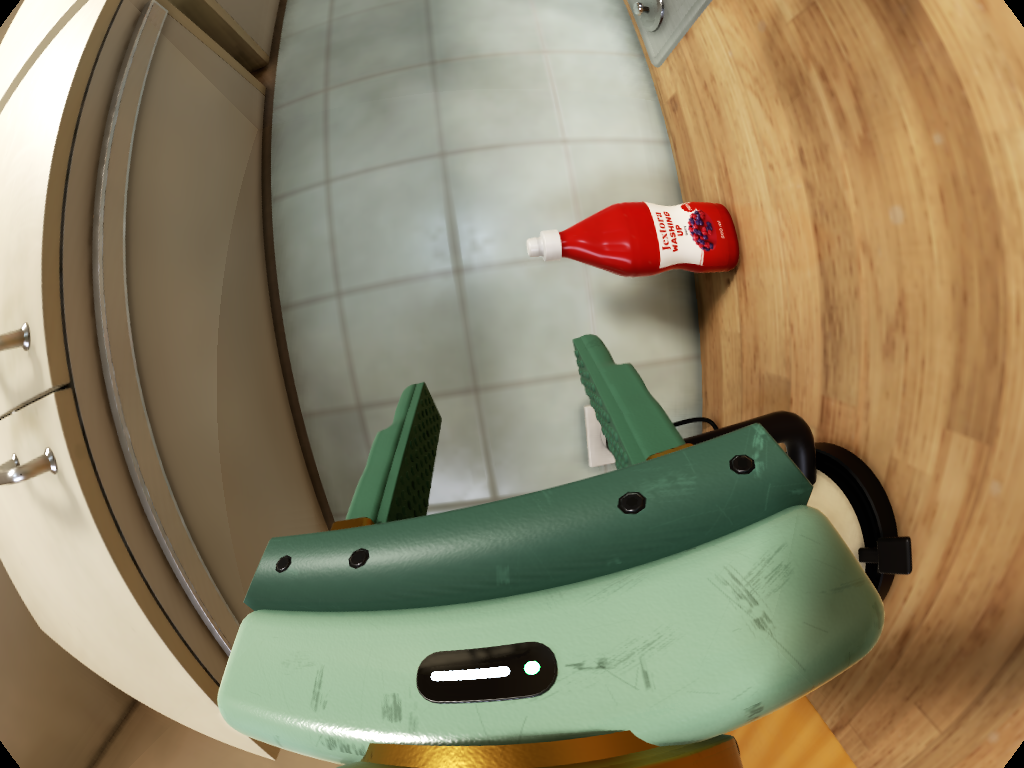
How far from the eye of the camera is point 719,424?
43.3 centimetres

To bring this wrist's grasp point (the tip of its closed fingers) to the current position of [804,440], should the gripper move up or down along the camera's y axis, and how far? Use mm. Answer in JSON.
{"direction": "down", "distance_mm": 40}

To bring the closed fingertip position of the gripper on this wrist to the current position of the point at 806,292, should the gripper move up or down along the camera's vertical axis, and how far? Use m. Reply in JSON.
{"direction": "up", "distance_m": 0.077}

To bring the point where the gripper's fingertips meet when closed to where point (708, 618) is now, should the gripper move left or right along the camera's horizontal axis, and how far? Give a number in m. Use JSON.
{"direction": "right", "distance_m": 0.028}

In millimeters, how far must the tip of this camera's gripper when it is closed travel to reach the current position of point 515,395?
306

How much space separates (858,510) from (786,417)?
10.0 centimetres

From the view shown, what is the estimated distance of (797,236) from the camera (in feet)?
0.789

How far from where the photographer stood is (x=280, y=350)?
43.6 cm

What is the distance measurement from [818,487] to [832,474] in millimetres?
23

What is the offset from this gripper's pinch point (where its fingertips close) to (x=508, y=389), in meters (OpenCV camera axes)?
(-0.001, 0.008, 0.303)

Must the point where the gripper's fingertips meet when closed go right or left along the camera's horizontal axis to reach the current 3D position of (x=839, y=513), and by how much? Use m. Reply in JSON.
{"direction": "right", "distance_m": 0.234}

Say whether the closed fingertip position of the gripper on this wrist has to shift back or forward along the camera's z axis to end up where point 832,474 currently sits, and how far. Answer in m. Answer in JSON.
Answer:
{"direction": "forward", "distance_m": 0.058}

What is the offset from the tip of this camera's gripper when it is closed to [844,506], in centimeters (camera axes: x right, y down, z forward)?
(24.2, 8.9, 3.2)

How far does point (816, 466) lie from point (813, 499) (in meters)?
0.044

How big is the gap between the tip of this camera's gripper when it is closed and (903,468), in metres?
0.285

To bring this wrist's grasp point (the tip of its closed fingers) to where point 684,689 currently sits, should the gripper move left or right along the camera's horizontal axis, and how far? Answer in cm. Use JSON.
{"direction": "right", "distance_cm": 2.3}

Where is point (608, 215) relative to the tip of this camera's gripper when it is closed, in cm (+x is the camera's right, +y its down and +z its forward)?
(9.6, -16.0, 17.5)

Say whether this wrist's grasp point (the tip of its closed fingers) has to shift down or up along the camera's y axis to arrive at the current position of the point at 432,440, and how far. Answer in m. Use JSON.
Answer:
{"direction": "down", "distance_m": 0.023}

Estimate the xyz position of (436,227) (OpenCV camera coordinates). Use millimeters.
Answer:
(-90, -186, 414)

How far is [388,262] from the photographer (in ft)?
1.373
